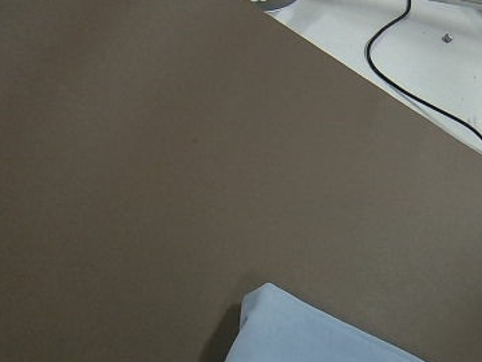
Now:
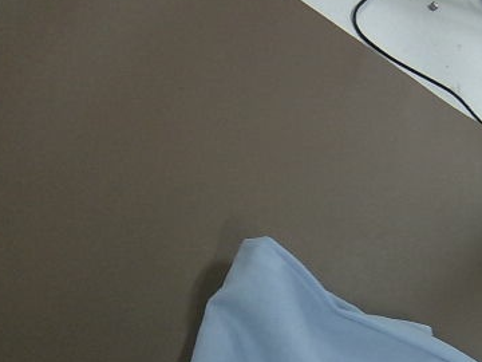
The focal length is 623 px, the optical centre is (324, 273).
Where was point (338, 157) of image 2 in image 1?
[354, 206]
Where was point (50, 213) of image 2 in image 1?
[60, 278]
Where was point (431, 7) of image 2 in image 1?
[445, 39]
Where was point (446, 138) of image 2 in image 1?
[465, 181]
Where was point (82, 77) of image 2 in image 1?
[93, 134]
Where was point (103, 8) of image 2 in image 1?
[115, 62]
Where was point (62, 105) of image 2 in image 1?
[73, 164]
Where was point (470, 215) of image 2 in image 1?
out of view
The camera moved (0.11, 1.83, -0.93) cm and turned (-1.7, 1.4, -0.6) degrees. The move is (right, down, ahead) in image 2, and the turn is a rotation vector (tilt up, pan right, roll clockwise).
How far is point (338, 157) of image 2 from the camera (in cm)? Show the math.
Match in image 1: (354, 206)
Lens distortion: small
Without the rotation = (354, 206) rotated by (1.7, -1.4, 0.6) degrees = (340, 188)
Disparity in y = 188 - 157 = 31 px
Pixels from centre = 188 - 273 = -85 px
Depth = (focal length * move down - pixels from centre * move ahead) / disparity = (623 * 1.83 - (-85) * (-0.93)) / 31 = (1140.09 - 79.05) / 31 = 1061.04 / 31 = 34.2 cm
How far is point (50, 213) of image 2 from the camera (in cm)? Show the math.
Match in image 1: (60, 278)
Lens distortion: small
Without the rotation = (60, 278) rotated by (1.7, -1.4, 0.6) degrees = (42, 257)
Disparity in y = 257 - 213 = 44 px
Pixels from centre = 257 - 273 = -16 px
Depth = (focal length * move down - pixels from centre * move ahead) / disparity = (623 * 1.83 - (-16) * (-0.93)) / 44 = (1140.09 - 14.88) / 44 = 1125.21 / 44 = 25.6 cm
